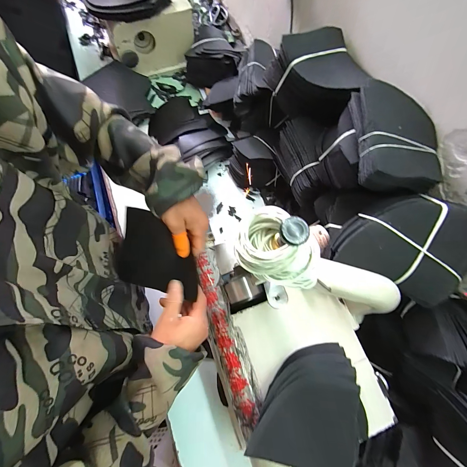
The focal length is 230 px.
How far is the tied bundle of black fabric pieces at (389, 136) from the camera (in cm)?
33.3
